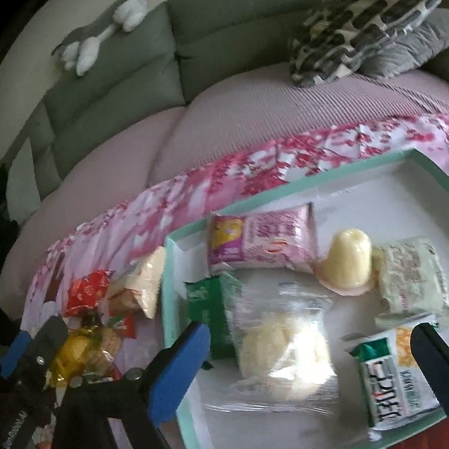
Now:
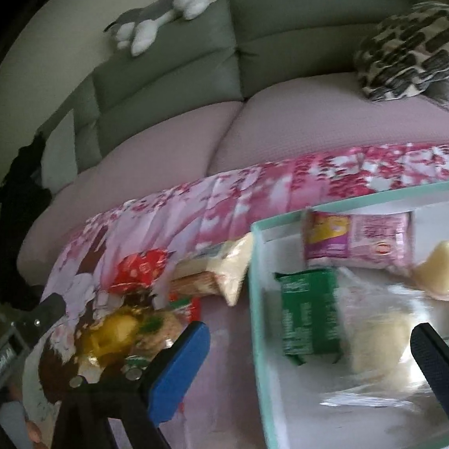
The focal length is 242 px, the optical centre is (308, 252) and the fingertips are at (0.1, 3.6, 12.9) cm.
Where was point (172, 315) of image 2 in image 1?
[111, 331]
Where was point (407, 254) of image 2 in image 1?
[309, 248]
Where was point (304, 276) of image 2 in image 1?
[205, 283]
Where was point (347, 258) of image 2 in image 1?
[243, 260]
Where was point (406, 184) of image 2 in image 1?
[323, 170]
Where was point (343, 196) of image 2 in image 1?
[253, 194]
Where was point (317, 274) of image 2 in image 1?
[214, 280]
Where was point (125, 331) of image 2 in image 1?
[79, 350]
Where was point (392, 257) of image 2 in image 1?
[288, 254]
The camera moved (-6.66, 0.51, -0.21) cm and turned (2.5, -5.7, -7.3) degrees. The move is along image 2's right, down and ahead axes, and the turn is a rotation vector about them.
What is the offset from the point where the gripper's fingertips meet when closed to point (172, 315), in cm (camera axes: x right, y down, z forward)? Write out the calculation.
In image 1: (111, 331)
Lens distortion: too large to triangulate
Depth by eye ~ 19.4 cm
Right of the camera ~ -12.7 cm
Down from the camera ~ 5.8 cm
Offset = (right, down, depth) - fingertips = (-12.7, 5.8, 19.4) - (0.1, 3.6, 12.9) = (-12.8, 2.2, 6.5) cm
Between the fingers? no
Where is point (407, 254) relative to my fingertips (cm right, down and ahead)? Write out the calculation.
In image 1: (309, 248)
Lens distortion: too large to triangulate
Depth by eye ~ 19.5 cm
Right of the camera ~ 8.5 cm
Down from the camera ~ 0.2 cm
Offset = (right, down, depth) - fingertips = (8.5, 0.2, 19.5) - (0.1, 3.6, 12.9) = (8.4, -3.4, 6.6) cm
Between the fingers? no
